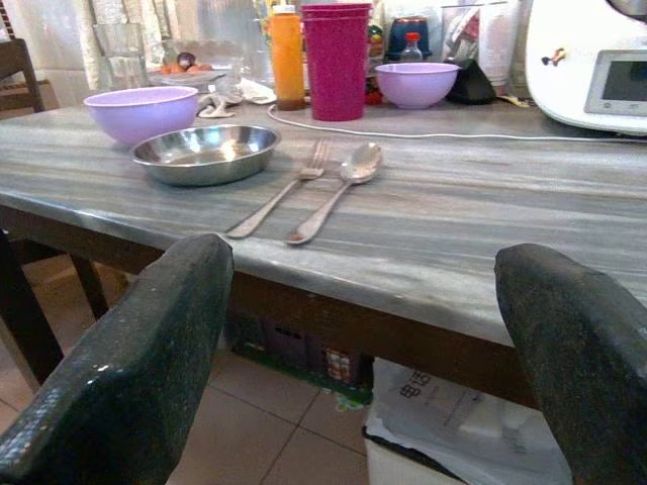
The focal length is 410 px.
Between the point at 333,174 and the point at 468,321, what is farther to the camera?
the point at 333,174

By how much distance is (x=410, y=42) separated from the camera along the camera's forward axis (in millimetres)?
766

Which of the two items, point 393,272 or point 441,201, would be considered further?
point 441,201

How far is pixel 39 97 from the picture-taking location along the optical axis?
3.882 ft

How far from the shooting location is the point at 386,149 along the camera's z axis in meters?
0.504

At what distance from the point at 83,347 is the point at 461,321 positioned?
21.2 centimetres

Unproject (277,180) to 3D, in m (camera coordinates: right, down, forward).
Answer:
(-0.048, -0.058, 0.423)

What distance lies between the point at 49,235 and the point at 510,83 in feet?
2.488

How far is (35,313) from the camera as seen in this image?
0.776 metres

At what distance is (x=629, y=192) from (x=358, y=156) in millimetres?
248

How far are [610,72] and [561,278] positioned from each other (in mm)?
560

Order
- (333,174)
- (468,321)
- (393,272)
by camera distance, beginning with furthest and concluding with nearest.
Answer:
1. (333,174)
2. (393,272)
3. (468,321)

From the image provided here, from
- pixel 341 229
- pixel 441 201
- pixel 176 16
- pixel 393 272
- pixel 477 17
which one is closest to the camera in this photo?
pixel 393 272

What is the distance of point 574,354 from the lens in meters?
0.070

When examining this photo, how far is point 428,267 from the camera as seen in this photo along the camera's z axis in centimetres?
27.3

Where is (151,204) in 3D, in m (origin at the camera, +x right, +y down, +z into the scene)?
(-0.161, -0.030, 0.382)

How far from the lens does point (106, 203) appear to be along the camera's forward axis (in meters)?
0.390

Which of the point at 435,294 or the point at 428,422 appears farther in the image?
the point at 428,422

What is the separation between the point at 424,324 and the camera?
0.256 meters

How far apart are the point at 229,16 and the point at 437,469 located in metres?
1.015

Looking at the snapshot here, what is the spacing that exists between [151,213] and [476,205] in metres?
0.285

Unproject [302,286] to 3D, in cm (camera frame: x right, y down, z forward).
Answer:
(-1.5, 3.4, 28.5)

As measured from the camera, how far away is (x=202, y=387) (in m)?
0.082
